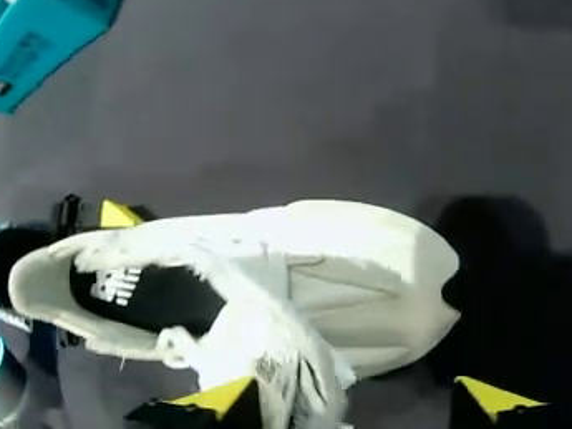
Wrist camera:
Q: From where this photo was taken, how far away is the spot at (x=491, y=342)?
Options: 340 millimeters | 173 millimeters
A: 173 millimeters
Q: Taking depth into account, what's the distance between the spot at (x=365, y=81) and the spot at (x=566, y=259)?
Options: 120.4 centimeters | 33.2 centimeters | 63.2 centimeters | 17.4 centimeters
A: 17.4 centimeters
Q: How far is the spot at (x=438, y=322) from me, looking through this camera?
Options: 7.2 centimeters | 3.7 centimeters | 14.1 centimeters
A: 14.1 centimeters
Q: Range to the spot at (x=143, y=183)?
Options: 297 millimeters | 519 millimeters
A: 297 millimeters
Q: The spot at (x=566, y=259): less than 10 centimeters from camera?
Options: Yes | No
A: No
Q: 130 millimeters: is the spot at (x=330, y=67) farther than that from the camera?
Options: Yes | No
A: Yes
